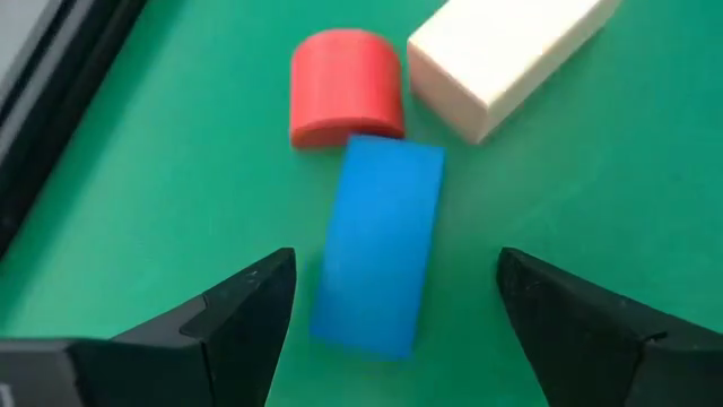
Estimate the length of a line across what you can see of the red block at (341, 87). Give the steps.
Actual size: about 3.4 cm
Opposite edges: (291, 90), (401, 85)
Apparent size = sqrt((401 - 291)^2 + (90 - 85)^2) = 110 px
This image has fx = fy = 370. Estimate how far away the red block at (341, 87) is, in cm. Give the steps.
Distance from the camera = focal length * actual size / apparent size = 370 * 3.4 / 110 = 11.4 cm
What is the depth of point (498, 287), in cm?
10.6
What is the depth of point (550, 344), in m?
0.08
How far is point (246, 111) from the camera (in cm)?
13.2
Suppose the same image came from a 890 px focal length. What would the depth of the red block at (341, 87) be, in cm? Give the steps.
Distance from the camera = focal length * actual size / apparent size = 890 * 3.4 / 110 = 27.5 cm
